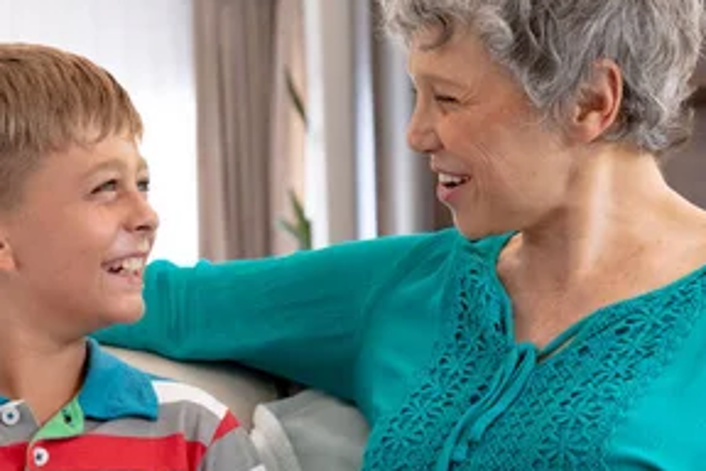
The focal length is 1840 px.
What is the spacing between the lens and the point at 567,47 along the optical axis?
4.89 ft

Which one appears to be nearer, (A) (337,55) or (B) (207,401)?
(B) (207,401)

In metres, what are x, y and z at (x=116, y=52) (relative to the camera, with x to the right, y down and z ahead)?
(-1.20, -0.93, 9.30)

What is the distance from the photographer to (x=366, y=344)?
165cm

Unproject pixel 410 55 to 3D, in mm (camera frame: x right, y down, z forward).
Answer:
(48, -152, 1568)

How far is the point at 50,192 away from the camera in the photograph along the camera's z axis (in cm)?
155

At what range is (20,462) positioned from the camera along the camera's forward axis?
4.88ft

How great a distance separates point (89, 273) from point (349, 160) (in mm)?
2282

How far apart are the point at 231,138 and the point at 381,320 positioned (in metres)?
7.78

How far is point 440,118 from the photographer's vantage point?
154 cm

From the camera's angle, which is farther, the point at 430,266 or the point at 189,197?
the point at 189,197

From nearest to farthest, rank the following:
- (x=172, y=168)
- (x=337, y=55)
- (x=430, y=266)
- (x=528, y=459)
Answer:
(x=528, y=459) → (x=430, y=266) → (x=337, y=55) → (x=172, y=168)

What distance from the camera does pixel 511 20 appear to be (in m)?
1.49

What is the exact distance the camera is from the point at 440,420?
1.47 meters

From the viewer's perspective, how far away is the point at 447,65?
1534 mm

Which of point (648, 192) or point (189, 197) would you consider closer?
point (648, 192)

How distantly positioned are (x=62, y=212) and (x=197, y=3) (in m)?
7.90

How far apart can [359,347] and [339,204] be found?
2.15m

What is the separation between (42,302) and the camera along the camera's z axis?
154 cm

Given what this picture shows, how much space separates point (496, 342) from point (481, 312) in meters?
0.04

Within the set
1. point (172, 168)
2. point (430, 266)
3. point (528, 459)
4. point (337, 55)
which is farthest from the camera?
point (172, 168)

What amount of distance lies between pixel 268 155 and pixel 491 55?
7.88 m

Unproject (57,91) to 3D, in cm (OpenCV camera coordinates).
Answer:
(-25, -12, 155)
